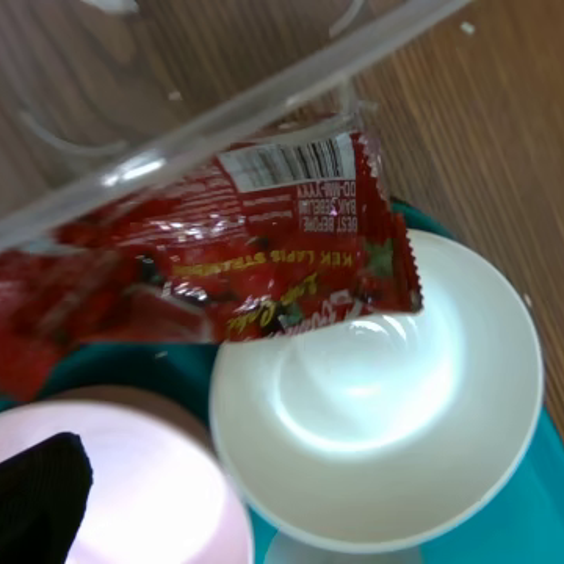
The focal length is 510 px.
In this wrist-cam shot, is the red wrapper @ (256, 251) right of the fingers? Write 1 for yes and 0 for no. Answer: 0
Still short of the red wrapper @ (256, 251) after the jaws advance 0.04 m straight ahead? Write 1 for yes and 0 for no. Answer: 1
